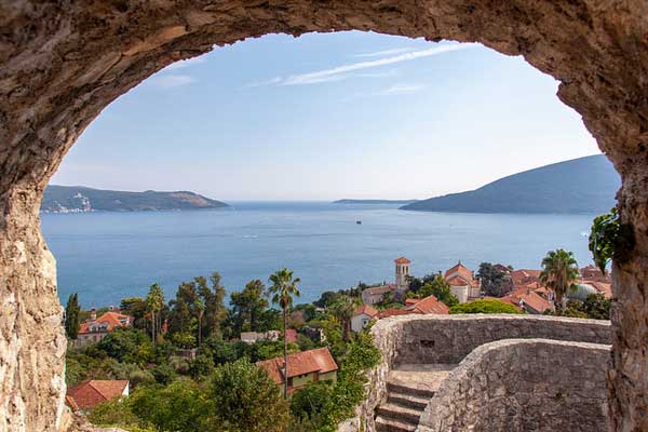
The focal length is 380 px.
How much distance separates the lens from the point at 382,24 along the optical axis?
3.09m

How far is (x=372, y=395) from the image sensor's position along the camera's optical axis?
23.0 ft

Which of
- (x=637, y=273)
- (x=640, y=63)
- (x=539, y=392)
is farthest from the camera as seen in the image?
(x=539, y=392)

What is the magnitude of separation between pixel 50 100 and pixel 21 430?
2.70 metres

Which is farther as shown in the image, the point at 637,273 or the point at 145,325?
the point at 145,325

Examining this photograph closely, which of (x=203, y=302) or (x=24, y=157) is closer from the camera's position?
(x=24, y=157)

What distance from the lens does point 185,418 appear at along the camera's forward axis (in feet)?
60.4

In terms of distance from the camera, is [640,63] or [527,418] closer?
[640,63]

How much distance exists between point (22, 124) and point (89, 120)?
0.73 m

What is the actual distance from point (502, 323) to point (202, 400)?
50.9 ft

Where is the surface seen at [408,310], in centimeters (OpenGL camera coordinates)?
(703, -783, -3184)

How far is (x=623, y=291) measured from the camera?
305 centimetres

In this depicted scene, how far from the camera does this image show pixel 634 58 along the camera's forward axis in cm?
241

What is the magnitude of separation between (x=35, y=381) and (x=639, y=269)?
509 cm

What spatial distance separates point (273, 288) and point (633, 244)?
74.7ft

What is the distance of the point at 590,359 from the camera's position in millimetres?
6957

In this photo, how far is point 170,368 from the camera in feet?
114

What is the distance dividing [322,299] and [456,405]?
201 ft

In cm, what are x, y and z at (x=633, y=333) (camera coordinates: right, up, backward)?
(233, -88, -290)

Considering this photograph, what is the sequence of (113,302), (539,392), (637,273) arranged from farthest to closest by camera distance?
(113,302)
(539,392)
(637,273)

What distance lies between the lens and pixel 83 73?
2.84 metres

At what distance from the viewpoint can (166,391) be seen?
20500 mm

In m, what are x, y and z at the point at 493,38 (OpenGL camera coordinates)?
(1.29, 1.36, -2.93)
